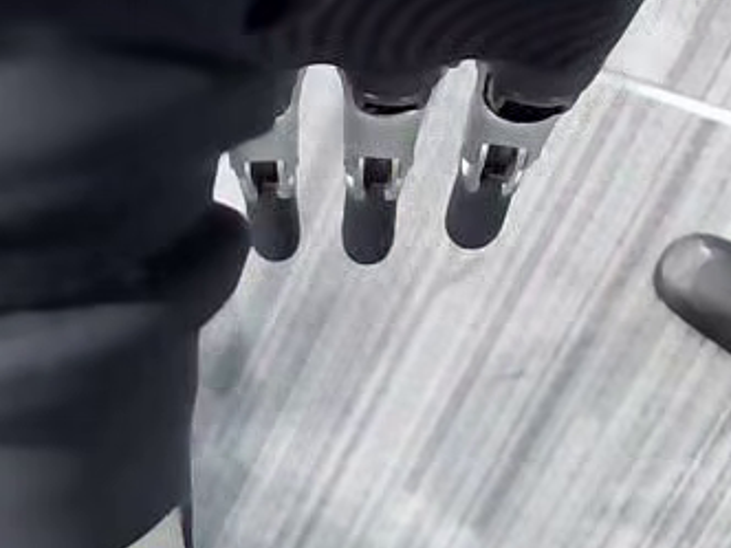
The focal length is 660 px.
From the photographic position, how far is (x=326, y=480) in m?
0.575

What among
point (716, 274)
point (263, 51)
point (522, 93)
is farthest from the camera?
point (716, 274)

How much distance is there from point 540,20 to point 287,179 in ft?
0.258

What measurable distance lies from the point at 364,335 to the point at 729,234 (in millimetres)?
299

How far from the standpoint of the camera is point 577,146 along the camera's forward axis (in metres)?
0.542

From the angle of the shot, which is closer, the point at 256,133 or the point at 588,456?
the point at 256,133

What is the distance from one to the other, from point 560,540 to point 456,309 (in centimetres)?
20.5

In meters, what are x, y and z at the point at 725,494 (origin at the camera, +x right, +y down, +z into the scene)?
(0.277, 0.170, 0.503)

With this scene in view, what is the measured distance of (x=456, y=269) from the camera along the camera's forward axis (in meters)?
0.560

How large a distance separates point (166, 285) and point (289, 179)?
0.323 feet

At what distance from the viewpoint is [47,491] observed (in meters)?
0.056

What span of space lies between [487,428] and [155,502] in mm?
503

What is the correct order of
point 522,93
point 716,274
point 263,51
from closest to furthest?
point 263,51 < point 522,93 < point 716,274

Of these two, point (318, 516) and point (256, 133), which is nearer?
point (256, 133)

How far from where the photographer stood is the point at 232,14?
5.0cm

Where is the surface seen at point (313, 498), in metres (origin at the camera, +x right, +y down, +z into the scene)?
(-0.046, 0.200, 0.577)

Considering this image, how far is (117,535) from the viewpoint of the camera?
6.4 cm

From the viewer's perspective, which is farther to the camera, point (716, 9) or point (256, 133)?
point (716, 9)

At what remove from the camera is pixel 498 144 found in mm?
144

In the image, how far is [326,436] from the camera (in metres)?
0.578

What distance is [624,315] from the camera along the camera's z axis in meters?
0.525

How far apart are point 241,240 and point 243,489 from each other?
577 millimetres

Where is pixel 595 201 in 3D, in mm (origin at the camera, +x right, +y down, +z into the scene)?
(184, -57, 536)
